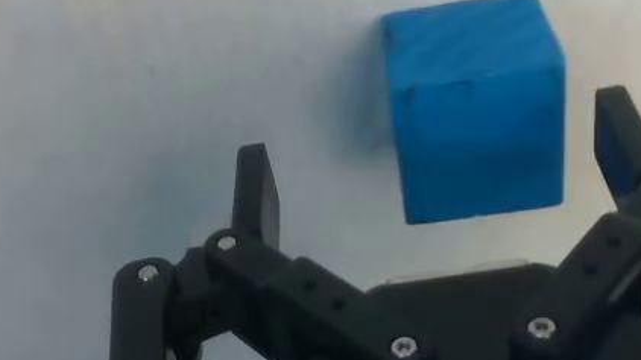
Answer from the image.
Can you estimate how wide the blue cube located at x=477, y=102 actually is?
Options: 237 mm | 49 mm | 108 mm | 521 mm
49 mm
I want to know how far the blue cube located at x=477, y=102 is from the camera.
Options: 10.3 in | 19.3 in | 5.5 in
10.3 in
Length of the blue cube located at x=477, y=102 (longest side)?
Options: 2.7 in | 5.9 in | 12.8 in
2.7 in
